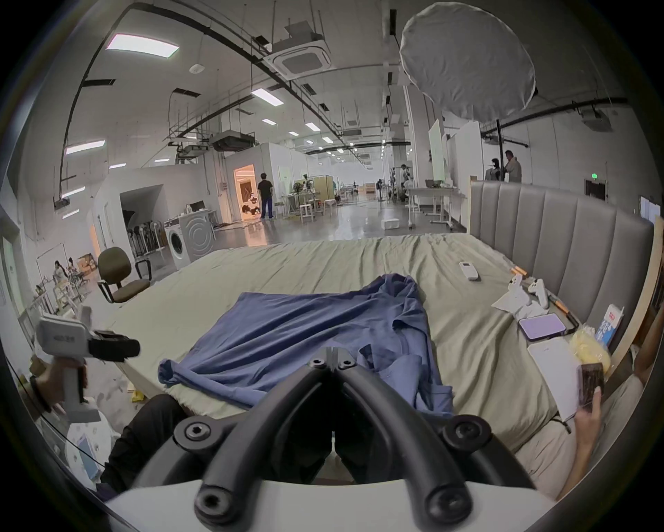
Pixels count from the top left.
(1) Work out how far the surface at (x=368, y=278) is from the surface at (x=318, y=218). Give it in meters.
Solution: 4.84
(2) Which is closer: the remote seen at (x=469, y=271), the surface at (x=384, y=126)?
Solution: remote seen at (x=469, y=271)
